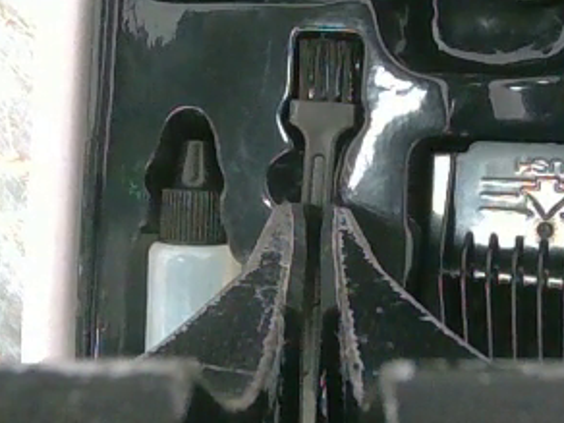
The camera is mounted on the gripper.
Query: What is the depth value of pixel (408, 248)?
Result: Its depth is about 150 mm.
Query: What's the z-distance of pixel (248, 87) from the camera?
Result: Maybe 158 mm.
Query: what depth is pixel (72, 114) at
Result: About 167 mm from the camera.
